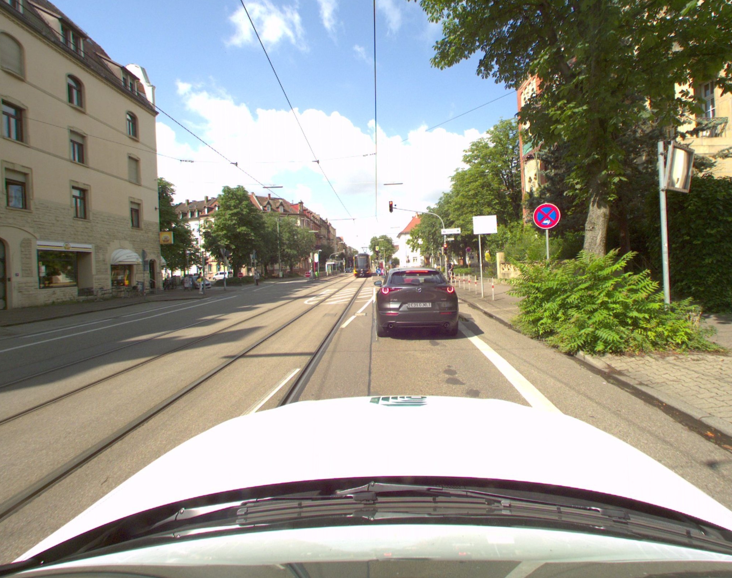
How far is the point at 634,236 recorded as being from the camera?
13008 millimetres

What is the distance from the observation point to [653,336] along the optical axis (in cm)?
530

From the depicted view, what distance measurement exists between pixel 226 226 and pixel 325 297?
32.5 metres

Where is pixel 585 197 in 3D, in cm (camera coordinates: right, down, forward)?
(452, -186, 668)

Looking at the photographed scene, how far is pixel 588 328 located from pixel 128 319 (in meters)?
16.5

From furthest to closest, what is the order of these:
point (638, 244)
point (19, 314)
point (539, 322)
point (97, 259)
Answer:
point (97, 259) → point (19, 314) → point (638, 244) → point (539, 322)

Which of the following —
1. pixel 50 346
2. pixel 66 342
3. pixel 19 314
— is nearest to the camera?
pixel 50 346

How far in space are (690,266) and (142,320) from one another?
17.4m

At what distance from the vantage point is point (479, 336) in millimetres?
7586

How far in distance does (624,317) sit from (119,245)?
3036cm

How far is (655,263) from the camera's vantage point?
8.48 metres

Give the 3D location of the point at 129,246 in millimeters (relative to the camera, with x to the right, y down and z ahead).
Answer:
(-17451, -3225, 27445)

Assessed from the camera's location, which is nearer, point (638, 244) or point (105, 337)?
point (105, 337)

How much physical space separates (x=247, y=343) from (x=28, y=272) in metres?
19.4

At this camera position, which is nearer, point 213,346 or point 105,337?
point 213,346

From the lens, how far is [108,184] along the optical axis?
2534 cm

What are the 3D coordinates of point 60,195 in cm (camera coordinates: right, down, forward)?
(-1777, -546, 2164)

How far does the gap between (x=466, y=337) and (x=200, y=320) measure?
353 inches

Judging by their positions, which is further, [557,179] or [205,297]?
[205,297]

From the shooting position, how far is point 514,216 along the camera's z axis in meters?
33.3

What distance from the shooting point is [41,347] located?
30.5 ft

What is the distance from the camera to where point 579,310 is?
5.98 meters

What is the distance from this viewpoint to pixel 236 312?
552 inches
